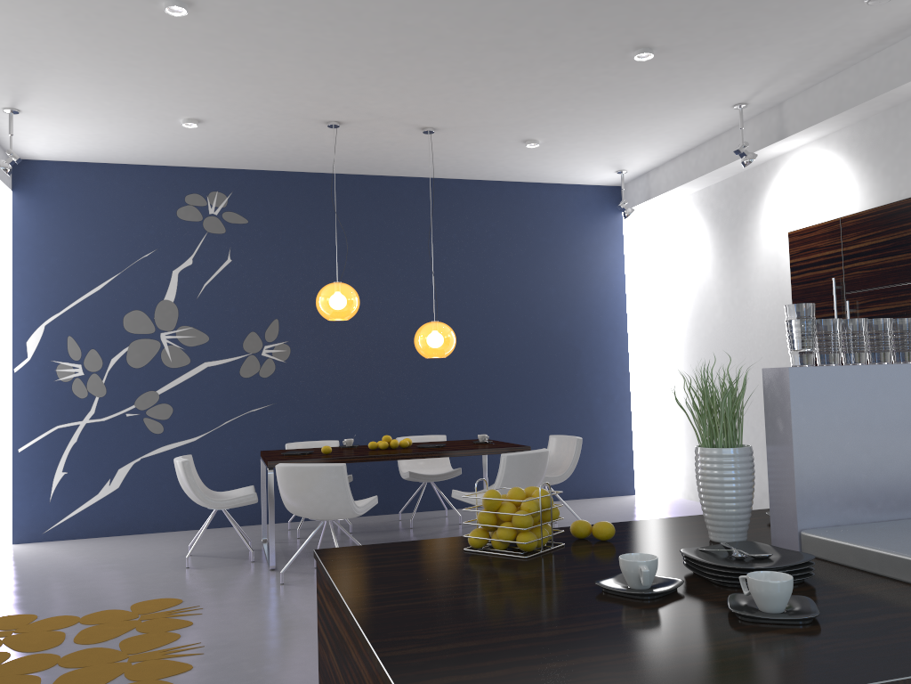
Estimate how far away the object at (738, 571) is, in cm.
169.8
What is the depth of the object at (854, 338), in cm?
204.0
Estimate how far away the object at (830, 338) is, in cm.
201.7
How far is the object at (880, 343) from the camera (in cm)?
206.3
